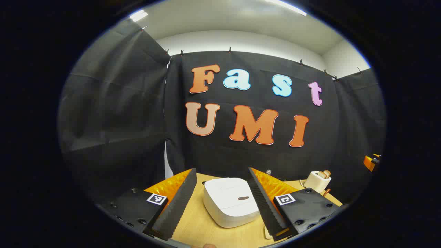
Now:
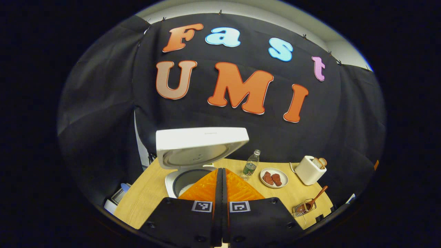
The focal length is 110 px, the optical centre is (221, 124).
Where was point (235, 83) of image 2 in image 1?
[249, 122]
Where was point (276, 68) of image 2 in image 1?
[280, 103]
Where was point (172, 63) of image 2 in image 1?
[199, 105]
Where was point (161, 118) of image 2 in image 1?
[189, 149]
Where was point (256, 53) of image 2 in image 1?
[263, 92]
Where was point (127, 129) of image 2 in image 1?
[158, 156]
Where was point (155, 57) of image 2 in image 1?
[182, 96]
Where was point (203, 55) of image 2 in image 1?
[223, 98]
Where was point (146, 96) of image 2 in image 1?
[176, 130]
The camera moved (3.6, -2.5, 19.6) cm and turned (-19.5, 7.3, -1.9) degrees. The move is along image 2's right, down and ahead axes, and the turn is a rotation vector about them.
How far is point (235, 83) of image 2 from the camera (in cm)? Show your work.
Match in image 1: (249, 122)
Lens distortion: too large to triangulate
Depth ~ 57.4 cm
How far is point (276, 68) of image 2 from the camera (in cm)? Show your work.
Match in image 1: (280, 103)
Lens distortion: too large to triangulate
Depth ~ 54.1 cm
